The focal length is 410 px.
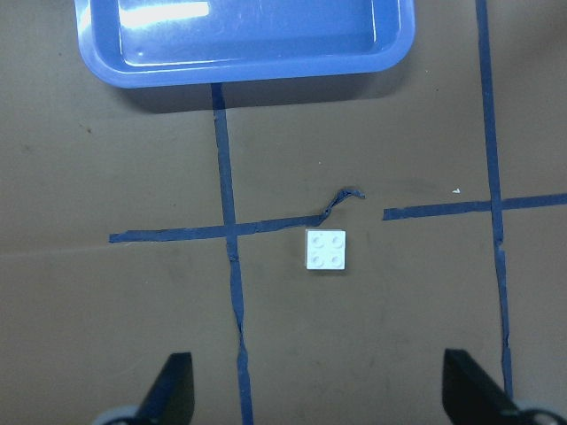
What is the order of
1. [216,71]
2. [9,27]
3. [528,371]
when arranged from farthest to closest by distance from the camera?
1. [528,371]
2. [9,27]
3. [216,71]

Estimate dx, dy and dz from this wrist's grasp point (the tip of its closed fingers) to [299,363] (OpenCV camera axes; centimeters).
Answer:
(-0.1, 7.5, 20.1)

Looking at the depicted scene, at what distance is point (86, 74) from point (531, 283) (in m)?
0.434

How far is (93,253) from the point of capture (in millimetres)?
347

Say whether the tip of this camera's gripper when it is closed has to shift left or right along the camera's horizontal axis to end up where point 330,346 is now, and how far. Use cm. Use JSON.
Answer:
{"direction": "right", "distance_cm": 2.6}

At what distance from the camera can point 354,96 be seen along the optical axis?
36.0 cm

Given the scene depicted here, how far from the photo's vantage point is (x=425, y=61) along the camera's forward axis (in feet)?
1.194

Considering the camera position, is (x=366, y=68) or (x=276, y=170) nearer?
(x=366, y=68)

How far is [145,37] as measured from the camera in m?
0.346

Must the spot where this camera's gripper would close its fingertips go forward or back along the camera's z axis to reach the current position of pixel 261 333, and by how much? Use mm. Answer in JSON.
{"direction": "forward", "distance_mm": 198}

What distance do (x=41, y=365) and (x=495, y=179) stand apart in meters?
0.428

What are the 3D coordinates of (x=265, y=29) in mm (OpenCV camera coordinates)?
(-20, -155, 353)

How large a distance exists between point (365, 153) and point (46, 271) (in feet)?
0.954

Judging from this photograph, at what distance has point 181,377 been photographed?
0.422 ft

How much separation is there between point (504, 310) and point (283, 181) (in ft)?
0.766

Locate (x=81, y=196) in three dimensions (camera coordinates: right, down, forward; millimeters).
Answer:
(-175, -12, 345)

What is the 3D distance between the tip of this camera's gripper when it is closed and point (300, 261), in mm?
200

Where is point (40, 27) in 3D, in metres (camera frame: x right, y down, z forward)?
(-0.209, -0.153, 0.341)

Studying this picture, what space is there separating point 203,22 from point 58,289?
0.847 ft

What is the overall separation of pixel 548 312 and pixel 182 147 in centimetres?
36.4

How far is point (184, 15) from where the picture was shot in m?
0.348

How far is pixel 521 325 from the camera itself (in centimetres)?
37.5

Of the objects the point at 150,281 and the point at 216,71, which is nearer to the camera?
the point at 216,71

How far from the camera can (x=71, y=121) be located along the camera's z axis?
344mm

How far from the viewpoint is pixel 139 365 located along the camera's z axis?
0.351 m

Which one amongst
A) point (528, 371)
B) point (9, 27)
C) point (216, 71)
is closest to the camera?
point (216, 71)

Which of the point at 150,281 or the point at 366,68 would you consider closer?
the point at 366,68
